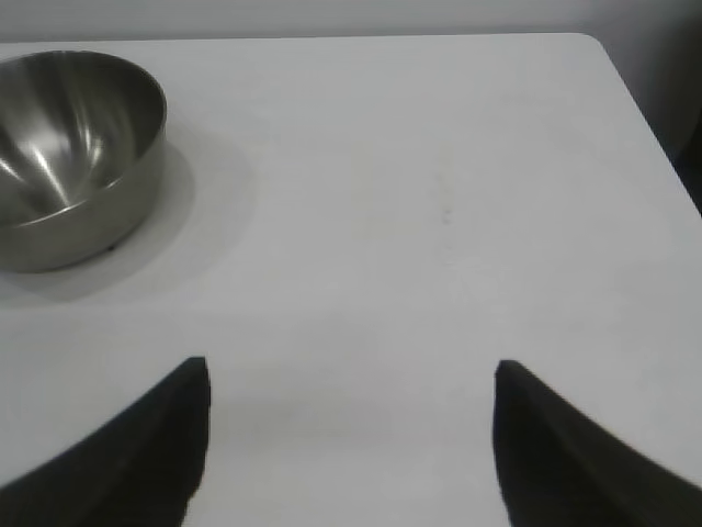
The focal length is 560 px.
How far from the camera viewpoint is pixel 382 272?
40.0 cm

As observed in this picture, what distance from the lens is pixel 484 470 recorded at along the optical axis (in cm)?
30.9

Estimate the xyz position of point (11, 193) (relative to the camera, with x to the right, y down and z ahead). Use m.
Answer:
(-0.269, -0.045, 0.446)

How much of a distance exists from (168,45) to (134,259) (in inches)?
12.14

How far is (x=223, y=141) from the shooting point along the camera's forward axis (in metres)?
0.502

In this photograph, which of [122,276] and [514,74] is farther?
[514,74]

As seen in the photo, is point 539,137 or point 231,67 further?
point 231,67

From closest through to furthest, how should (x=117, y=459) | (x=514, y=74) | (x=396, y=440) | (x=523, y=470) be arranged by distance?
(x=117, y=459) → (x=523, y=470) → (x=396, y=440) → (x=514, y=74)

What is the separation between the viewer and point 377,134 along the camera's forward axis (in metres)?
0.506

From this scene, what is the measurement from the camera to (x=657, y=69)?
0.694 meters

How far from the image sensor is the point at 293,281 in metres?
0.396

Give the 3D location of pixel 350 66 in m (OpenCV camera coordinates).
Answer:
(-0.004, -0.191, 0.582)

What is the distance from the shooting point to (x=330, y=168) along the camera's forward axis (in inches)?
18.76

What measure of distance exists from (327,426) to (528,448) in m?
0.239

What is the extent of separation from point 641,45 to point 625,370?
0.483 meters

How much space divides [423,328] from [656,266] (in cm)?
17.6

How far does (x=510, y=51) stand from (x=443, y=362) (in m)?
0.387

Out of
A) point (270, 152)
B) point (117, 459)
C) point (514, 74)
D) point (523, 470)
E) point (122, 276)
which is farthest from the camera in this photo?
point (514, 74)

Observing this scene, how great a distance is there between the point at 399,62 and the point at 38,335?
0.416m

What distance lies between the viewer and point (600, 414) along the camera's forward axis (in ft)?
1.078

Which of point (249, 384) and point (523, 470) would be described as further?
point (249, 384)

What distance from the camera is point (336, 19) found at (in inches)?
25.52

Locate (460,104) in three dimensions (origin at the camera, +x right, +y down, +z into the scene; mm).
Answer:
(100, -139, 534)
